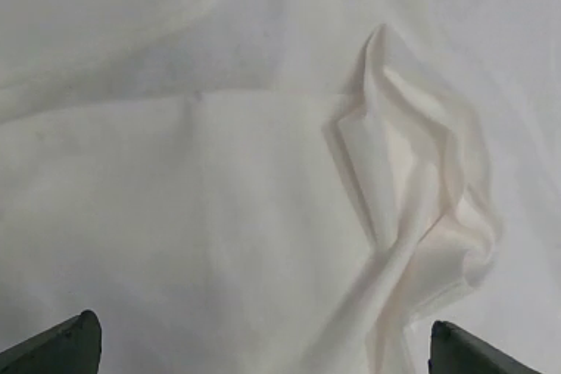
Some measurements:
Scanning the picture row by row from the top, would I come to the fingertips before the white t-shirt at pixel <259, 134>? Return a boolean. False
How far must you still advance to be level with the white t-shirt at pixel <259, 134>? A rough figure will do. 0.10 meters
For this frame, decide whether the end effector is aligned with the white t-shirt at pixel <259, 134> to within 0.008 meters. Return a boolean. False
